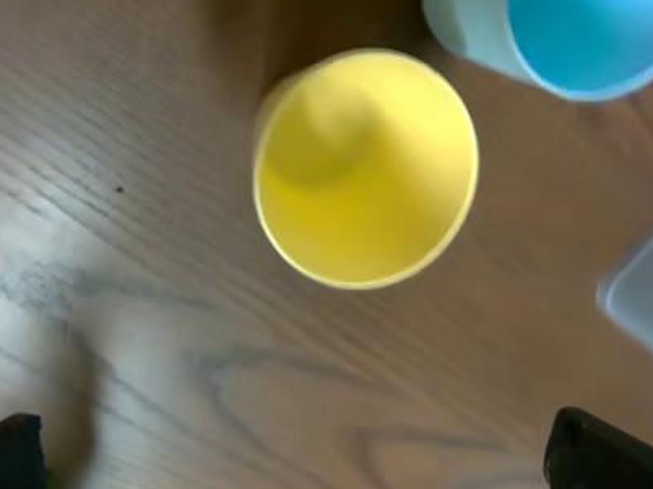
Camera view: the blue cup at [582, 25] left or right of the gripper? Right.
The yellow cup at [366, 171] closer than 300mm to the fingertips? Yes.
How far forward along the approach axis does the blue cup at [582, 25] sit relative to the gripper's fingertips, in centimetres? Approx. 15.0cm.
